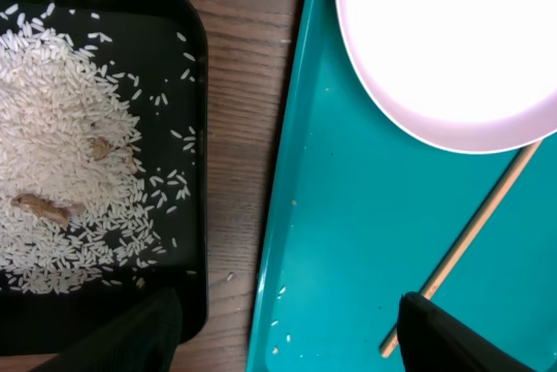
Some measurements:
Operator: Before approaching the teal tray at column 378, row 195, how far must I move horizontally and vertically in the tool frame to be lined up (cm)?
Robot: right 5.8 / down 3.0
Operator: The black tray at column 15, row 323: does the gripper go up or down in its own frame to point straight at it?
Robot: down
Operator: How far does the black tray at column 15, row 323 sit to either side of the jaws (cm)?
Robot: left 16.2
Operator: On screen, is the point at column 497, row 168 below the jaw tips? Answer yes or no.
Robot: no
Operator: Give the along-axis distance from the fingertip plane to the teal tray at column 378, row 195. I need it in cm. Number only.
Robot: 12.5
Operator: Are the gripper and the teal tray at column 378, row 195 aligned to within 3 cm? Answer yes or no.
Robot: no
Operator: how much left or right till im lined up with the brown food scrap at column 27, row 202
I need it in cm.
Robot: left 14.7
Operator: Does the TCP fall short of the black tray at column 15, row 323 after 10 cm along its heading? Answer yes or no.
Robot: no
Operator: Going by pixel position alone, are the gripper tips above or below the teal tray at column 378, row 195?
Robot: below
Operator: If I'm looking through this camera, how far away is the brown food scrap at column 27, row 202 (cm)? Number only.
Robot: 18.6
